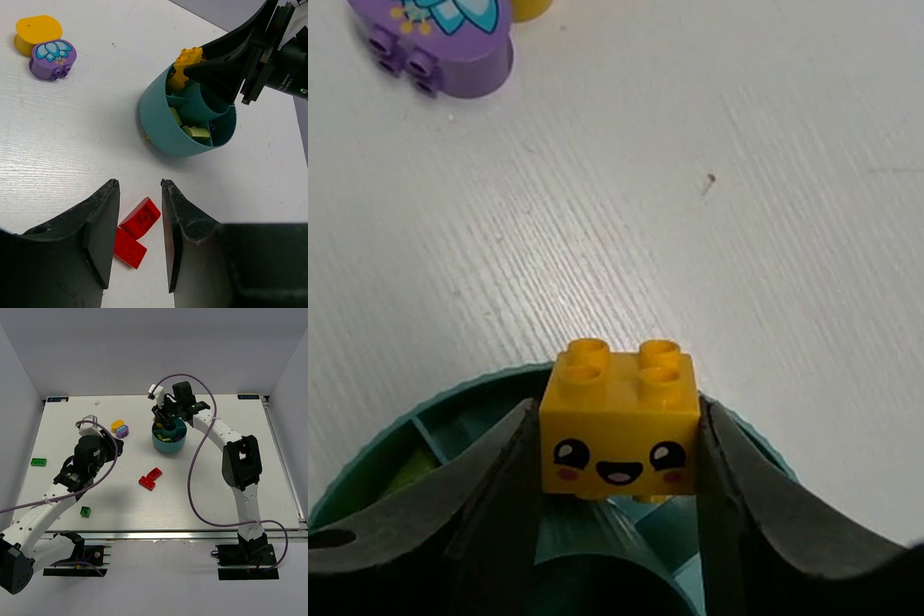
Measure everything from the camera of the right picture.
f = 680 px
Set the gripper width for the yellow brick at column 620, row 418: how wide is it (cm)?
I'd say 3.1 cm.

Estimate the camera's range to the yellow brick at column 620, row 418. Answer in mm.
Depth: 133 mm.

